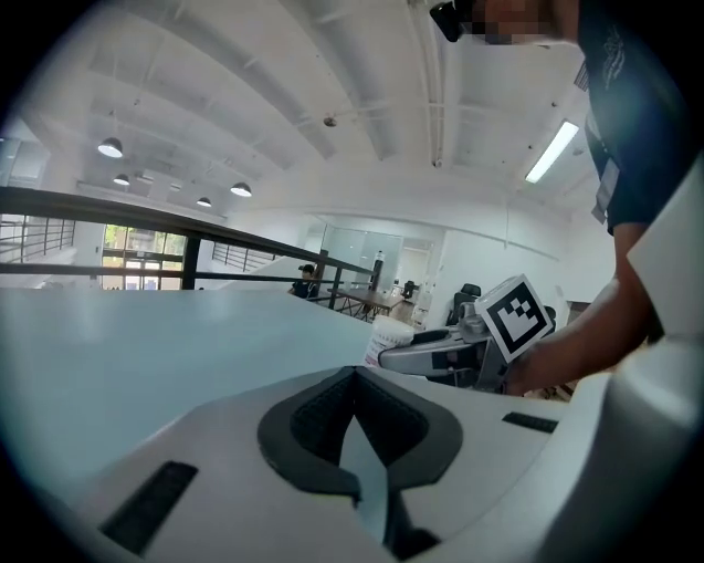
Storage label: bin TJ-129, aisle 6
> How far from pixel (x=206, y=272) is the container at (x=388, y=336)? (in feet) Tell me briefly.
I'd say 2.8 ft.
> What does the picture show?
A fisheye view from a gripper over a pale table, with a person holding another gripper device near a white tub in a large white room.
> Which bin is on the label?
The label says bin TJ-129.
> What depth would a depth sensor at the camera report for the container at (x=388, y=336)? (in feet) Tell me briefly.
0.6 ft.
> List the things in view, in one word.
Table, gripper, marker, tub, railing, lamps, person, chairs
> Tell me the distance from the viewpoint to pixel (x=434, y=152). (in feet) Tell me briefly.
The camera is 7.6 ft from pixel (x=434, y=152).
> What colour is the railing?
Dark brown or black
